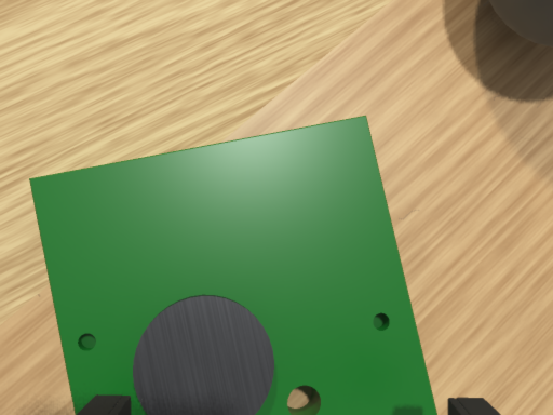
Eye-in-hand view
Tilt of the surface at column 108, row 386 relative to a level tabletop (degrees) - 0 degrees
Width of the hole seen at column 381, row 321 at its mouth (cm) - 0.6 centimeters
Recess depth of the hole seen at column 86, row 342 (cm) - 0.5 centimeters
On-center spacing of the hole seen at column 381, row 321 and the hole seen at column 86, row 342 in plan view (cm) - 10.2 centimeters
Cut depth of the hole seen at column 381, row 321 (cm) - 0.6 centimeters
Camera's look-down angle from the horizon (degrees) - 80 degrees
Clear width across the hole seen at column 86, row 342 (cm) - 0.6 centimeters
